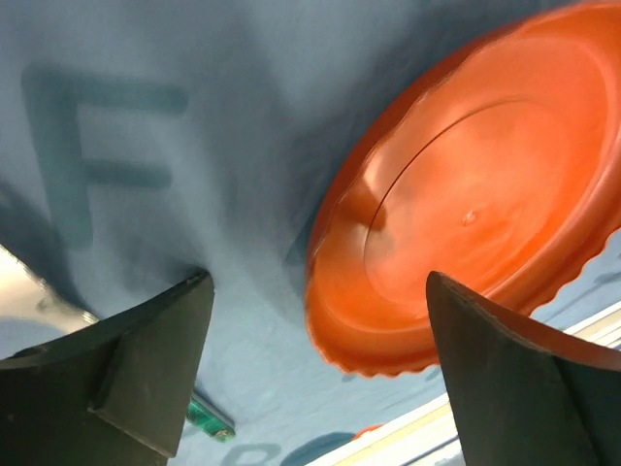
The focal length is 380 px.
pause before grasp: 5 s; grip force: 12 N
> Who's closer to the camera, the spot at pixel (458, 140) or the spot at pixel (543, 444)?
The spot at pixel (543, 444).
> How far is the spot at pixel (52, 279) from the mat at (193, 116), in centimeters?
7.2 cm.
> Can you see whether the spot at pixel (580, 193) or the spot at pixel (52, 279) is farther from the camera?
The spot at pixel (580, 193).
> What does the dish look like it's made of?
It seems to be made of shiny, moulded plastic.
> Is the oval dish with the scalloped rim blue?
No, it's orange.
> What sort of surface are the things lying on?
A grey-blue surface with darker printed markings.
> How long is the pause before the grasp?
The pause before the grasp is 5 s.
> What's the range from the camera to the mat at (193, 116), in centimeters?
10.6 cm.
